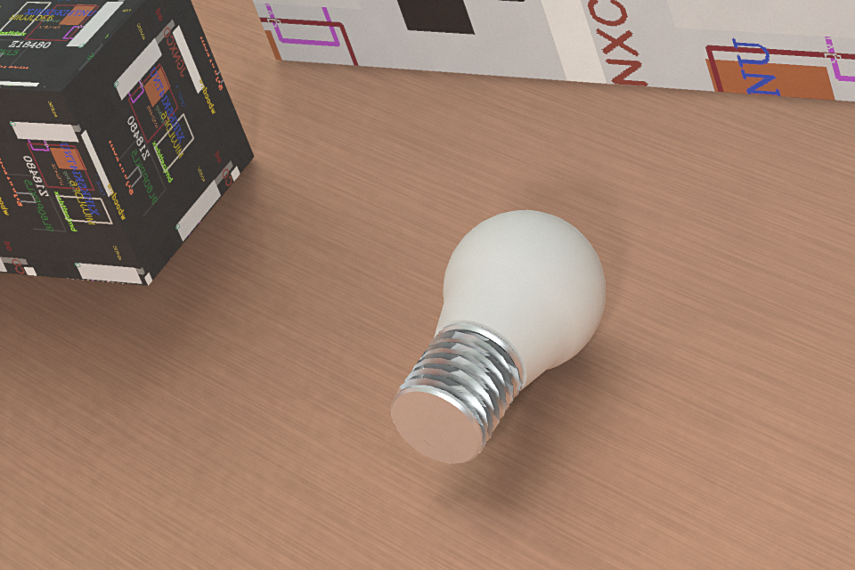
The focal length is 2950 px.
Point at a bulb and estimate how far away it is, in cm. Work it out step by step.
Location: (499, 329)
Opposite edges: (395, 424), (581, 233)
Size in pixels = √((581 - 395)² + (424 - 233)²) = 267 px
True size ≈ 7.0 cm
Distance = focal length × true size / size in pixels = 2950 × 7.0 / 267 = 77.3 cm
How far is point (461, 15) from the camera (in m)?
0.88
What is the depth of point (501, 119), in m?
0.87
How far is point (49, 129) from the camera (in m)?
0.83
